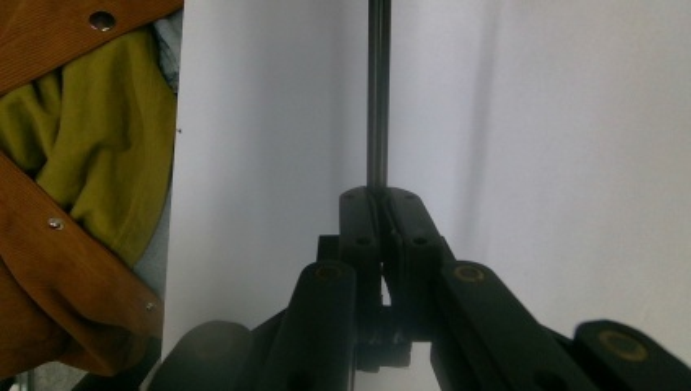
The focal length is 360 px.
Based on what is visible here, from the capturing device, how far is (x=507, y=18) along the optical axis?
156 mm

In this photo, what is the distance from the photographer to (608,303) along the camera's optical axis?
0.165 meters

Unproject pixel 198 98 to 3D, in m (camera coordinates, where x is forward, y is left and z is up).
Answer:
(0.175, 0.073, 0.048)

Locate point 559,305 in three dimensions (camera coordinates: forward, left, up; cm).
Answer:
(16.7, -10.2, -5.3)

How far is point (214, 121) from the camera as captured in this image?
17.6cm

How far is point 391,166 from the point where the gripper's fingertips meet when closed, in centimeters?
6.2

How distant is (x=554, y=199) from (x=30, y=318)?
36.0 cm

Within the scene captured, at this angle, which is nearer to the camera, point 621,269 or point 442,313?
point 442,313

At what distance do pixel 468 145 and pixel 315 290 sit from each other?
0.125m

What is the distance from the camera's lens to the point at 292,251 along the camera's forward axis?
179mm

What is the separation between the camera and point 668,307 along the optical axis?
0.162m

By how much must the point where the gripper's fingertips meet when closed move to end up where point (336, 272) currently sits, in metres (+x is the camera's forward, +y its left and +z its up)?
(-0.044, 0.010, -0.009)

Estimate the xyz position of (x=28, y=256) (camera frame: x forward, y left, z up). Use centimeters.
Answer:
(23.3, 20.9, -4.1)

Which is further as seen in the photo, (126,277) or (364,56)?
(126,277)

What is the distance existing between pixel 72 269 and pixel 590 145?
324 mm

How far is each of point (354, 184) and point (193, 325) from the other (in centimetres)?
11.6

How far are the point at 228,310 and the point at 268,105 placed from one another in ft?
0.355

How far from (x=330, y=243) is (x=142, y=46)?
0.740ft

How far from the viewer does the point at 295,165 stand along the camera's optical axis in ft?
0.570

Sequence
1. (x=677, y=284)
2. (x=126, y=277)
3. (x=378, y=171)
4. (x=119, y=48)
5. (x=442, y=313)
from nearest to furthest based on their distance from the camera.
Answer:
(x=442, y=313), (x=378, y=171), (x=677, y=284), (x=119, y=48), (x=126, y=277)

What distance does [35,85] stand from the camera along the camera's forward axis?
0.213m

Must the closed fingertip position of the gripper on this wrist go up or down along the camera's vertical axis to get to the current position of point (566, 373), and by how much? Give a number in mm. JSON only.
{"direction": "down", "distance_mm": 17}

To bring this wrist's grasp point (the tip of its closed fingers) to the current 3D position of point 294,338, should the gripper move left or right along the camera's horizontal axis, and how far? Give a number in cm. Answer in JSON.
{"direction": "left", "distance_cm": 1.6}

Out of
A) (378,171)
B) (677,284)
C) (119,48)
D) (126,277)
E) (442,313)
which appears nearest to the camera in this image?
(442,313)

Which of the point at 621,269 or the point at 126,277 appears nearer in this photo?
the point at 621,269

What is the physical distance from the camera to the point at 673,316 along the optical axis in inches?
6.38

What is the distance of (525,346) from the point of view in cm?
5.0
